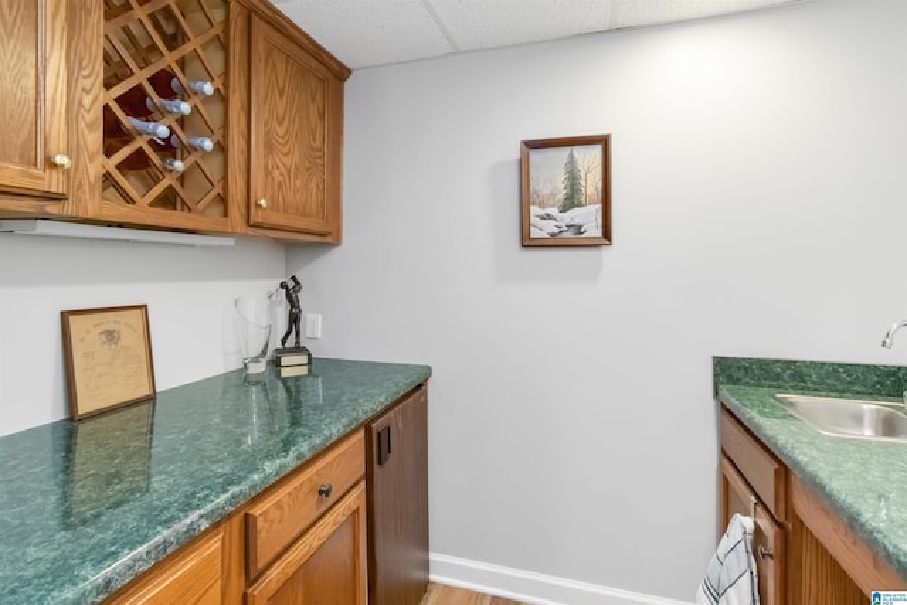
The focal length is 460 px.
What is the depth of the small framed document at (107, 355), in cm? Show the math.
Endpoints: (104, 307), (112, 409)
True size ≈ 30.0 cm
Size in the image = √((112 - 104)² + (409 - 307)²) = 102 px
Depth = focal length · true size / size in the image = 460 · 30.0 / 102 = 135.3 cm
